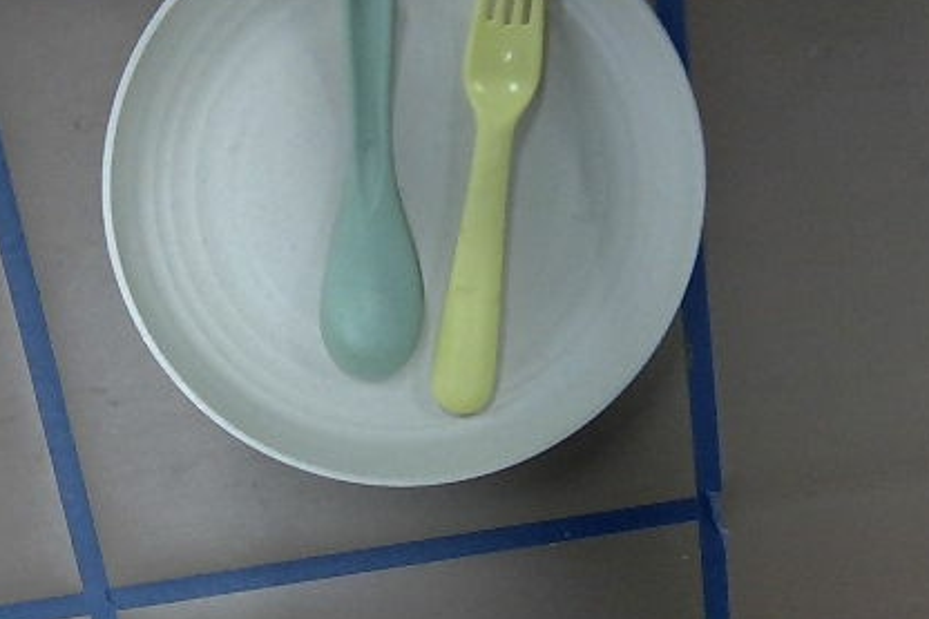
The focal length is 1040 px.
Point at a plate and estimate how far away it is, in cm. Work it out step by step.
Pixel: (231, 119)
Endpoints: (103, 184), (702, 184)
Apparent size = 702 - 103 = 599 px
Actual size ≈ 19.9 cm
Depth = focal length · actual size / apparent size = 1040 · 19.9 / 599 = 34.6 cm
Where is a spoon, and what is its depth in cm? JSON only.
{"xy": [369, 316], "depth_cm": 37.5}
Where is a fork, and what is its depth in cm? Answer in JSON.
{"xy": [499, 68], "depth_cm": 34.1}
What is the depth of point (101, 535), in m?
0.390
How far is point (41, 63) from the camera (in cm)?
35.0
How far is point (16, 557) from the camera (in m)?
0.390
